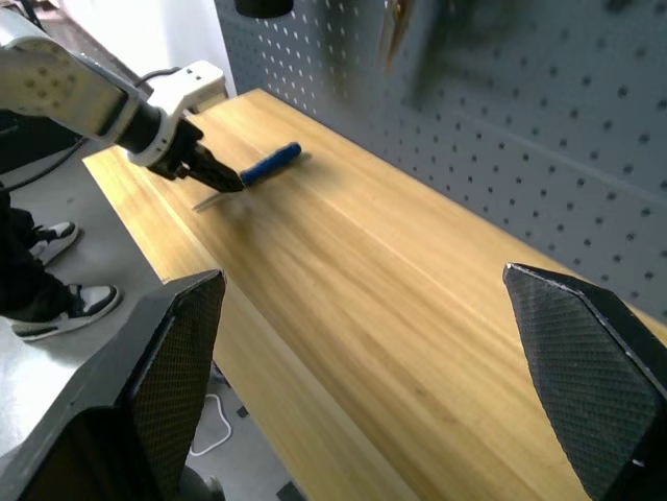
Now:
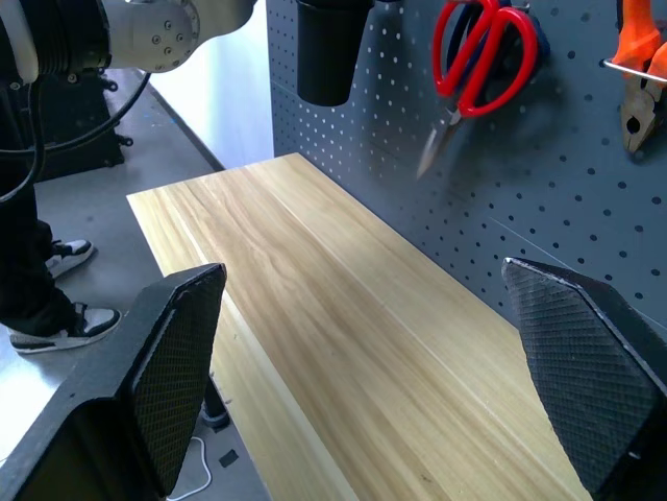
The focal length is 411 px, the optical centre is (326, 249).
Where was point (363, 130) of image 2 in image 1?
[319, 47]
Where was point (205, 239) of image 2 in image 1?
[171, 191]
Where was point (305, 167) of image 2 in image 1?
[269, 102]
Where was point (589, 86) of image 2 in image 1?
out of view
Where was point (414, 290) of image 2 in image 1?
[393, 209]
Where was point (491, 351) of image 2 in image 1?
[479, 258]
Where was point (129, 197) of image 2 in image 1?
[87, 161]
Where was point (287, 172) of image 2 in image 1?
[251, 111]
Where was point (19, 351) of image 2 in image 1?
[24, 339]
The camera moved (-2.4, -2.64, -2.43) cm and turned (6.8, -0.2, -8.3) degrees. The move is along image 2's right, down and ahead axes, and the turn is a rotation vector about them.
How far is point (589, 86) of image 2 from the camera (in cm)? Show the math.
Same point in image 1: out of view, so can't triangulate
Depth ~ 28.1 cm
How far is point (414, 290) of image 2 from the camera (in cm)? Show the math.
Same point in image 1: (393, 209)
Lens distortion: small
Without the rotation = (393, 209) rotated by (-6.8, 0.2, 8.3) degrees = (396, 268)
Shift in y = 268 - 290 = -22 px
Pixels from centre = 268 - 249 = 19 px
Depth = (focal length * move down - pixels from centre * move ahead) / shift = (411 * (-2.64) - 19 * (-2.43)) / (-22) = (-1085.04 - (-46.17)) / (-22) = -1038.87 / (-22) = 47.2 cm
